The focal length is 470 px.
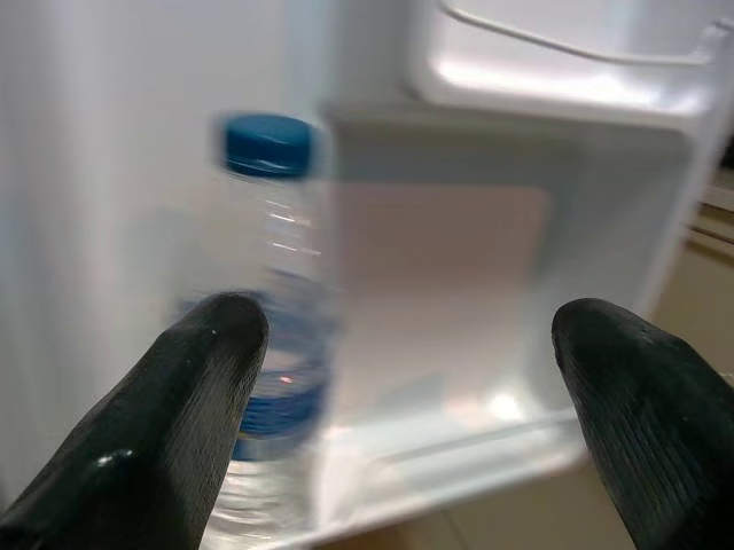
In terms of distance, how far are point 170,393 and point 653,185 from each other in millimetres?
290

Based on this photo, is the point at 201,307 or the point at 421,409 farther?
the point at 421,409

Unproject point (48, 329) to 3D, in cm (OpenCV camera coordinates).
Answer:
(-13.5, 2.3, 19.4)

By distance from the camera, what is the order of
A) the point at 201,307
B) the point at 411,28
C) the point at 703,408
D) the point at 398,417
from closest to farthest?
the point at 703,408 → the point at 201,307 → the point at 411,28 → the point at 398,417

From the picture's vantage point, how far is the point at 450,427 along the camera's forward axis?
0.35 metres

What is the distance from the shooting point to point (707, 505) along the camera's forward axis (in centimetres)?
5.9

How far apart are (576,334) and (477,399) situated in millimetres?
287

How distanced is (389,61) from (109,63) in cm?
11.9

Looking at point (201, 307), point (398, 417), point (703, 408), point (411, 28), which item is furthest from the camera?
point (398, 417)

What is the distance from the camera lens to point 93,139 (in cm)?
20.4

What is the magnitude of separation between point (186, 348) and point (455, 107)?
5.98 inches

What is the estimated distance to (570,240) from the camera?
31.6cm

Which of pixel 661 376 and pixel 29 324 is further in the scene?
pixel 29 324

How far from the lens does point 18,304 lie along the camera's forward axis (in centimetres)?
17.6

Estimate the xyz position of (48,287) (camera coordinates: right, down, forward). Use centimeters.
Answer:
(-13.3, 0.5, 19.2)

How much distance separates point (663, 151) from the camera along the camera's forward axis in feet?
0.85

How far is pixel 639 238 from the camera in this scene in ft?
0.92

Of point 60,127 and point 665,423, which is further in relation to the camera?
point 60,127

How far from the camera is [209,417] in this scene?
71mm

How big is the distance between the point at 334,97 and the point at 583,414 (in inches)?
6.96

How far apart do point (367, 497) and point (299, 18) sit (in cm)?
27.1

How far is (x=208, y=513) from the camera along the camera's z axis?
2.94 inches

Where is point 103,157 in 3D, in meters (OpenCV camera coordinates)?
(-0.120, -0.053, 0.209)
